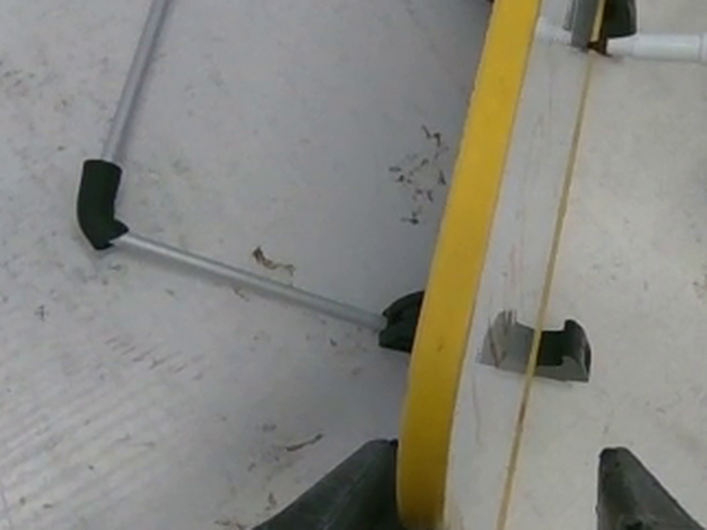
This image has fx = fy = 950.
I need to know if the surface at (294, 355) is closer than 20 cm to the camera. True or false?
False.
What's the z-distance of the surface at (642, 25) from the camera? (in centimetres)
39.9 cm.
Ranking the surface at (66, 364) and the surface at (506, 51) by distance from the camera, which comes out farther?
The surface at (66, 364).
